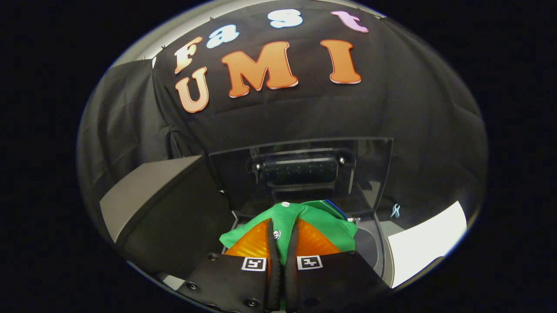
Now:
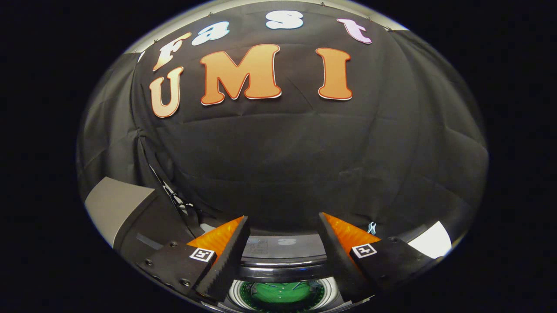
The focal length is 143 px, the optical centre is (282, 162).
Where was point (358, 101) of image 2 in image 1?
[367, 83]
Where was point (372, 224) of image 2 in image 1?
[396, 206]
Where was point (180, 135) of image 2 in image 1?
[212, 126]
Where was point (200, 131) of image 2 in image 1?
[231, 120]
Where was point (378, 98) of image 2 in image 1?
[385, 79]
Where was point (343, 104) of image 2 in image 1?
[354, 86]
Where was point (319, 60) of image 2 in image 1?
[325, 51]
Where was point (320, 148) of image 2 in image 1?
[339, 128]
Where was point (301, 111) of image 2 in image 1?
[318, 96]
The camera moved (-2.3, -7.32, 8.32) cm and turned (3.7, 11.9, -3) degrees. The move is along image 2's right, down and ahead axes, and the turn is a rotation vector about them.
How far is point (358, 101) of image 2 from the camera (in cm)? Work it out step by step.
In image 1: (367, 83)
Lens distortion: too large to triangulate
Depth ≈ 54.6 cm
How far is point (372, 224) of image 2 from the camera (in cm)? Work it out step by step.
In image 1: (396, 206)
Lens distortion: too large to triangulate
Depth ≈ 93.1 cm
